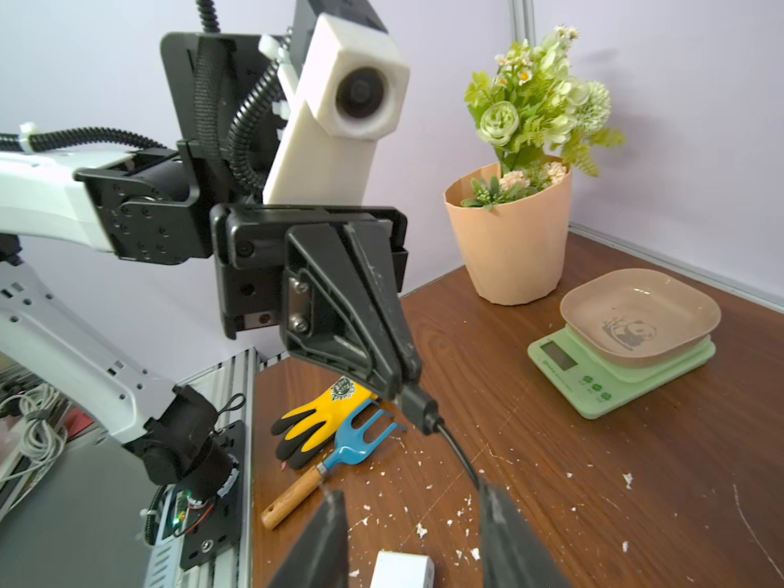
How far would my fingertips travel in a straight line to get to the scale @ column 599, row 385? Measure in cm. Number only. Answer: 39.8
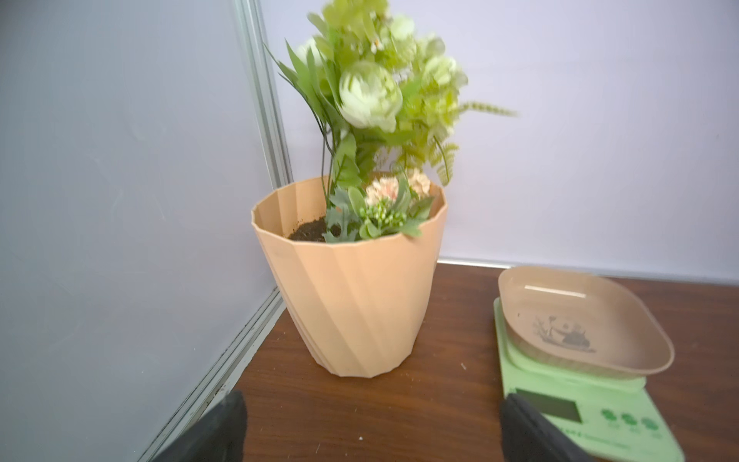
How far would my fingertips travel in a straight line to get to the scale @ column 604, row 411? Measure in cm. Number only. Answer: 27.6
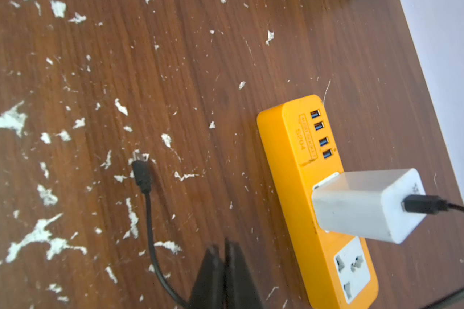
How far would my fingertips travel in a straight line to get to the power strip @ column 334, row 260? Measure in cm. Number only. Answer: 12.6
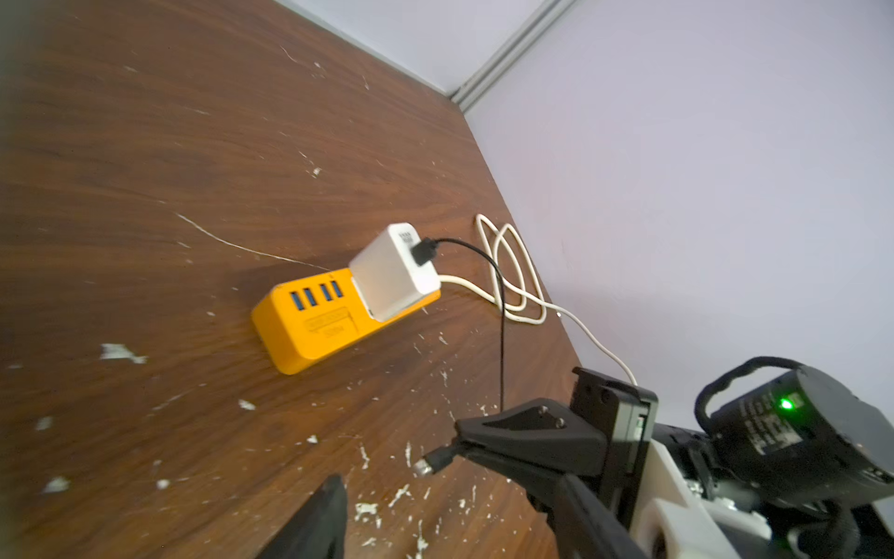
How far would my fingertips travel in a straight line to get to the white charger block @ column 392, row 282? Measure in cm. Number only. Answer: 14.4
